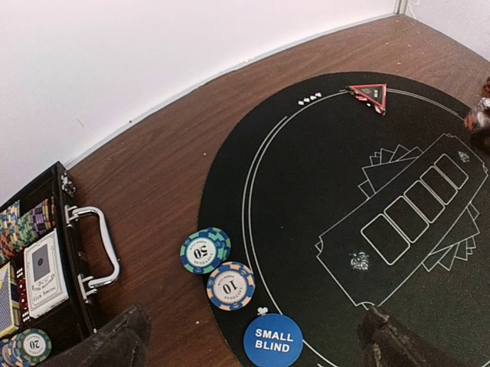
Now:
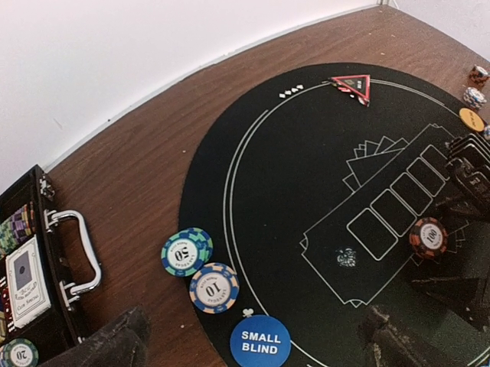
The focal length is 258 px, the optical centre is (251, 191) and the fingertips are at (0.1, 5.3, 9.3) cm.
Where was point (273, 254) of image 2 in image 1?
[289, 255]
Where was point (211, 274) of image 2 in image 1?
[229, 272]
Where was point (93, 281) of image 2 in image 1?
[111, 276]
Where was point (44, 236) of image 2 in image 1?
[64, 230]
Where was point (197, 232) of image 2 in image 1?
[216, 232]
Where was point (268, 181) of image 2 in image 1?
[286, 185]
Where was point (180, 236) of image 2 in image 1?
[199, 235]
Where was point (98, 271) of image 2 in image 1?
[116, 266]
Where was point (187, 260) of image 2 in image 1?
[206, 258]
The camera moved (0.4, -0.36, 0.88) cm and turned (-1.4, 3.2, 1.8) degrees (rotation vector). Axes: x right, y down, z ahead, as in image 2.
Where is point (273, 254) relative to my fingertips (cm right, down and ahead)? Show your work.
Match in image 1: (289, 255)
Lens distortion: small
Without the rotation = (289, 255) rotated by (1.4, -3.2, -1.8) degrees = (276, 247)
Parallax in y = 247 - 254 = -7 px, too small to triangulate
Depth ~ 22.2 cm
Right of the camera = (x - centre x) * depth / focal length = (273 - 251) * 22.2 / 258 = 1.9 cm
Down from the camera = (y - centre y) * depth / focal length = (254 - 191) * 22.2 / 258 = 5.4 cm
From the fingertips = (right, down, depth) - fingertips = (1.9, 5.4, 22.2) - (0.1, 5.3, 9.3) = (1.8, 0.1, 12.9) cm
Between the fingers? no
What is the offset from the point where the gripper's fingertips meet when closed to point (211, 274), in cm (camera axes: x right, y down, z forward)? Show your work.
Match in image 1: (229, 272)
Lens distortion: small
Without the rotation = (229, 272) rotated by (1.4, -3.2, -1.8) degrees = (217, 266)
Parallax in y = 266 - 274 = -8 px, too small to triangulate
Depth ~ 20.3 cm
Right of the camera ~ -3.3 cm
Down from the camera ~ 6.8 cm
From the fingertips = (right, down, depth) - fingertips = (-3.3, 6.8, 20.3) - (0.1, 5.3, 9.3) = (-3.4, 1.5, 11.0) cm
Between the fingers? no
